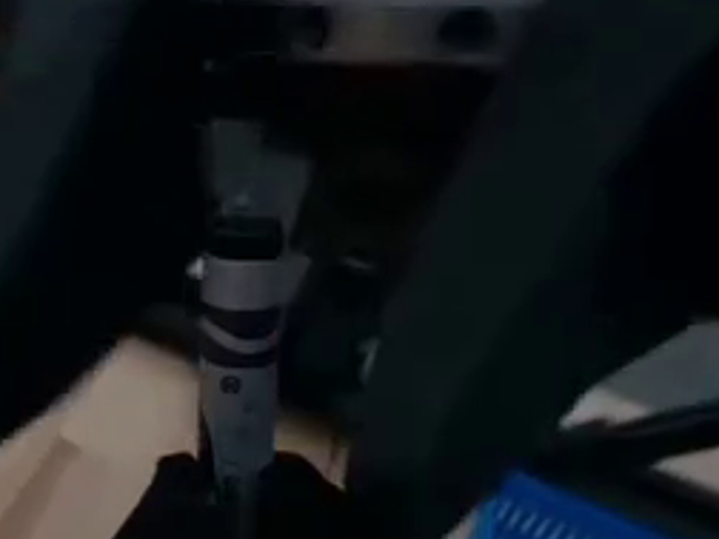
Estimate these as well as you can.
From the viewpoint of this photo, point (603,158) is 8 cm away.
Of the thin grey-white wax crayon at (238,366) and point (4,229), the one in front from the camera's view is point (4,229).
Comparing point (429,343) and point (249,283), the more distant object is point (249,283).
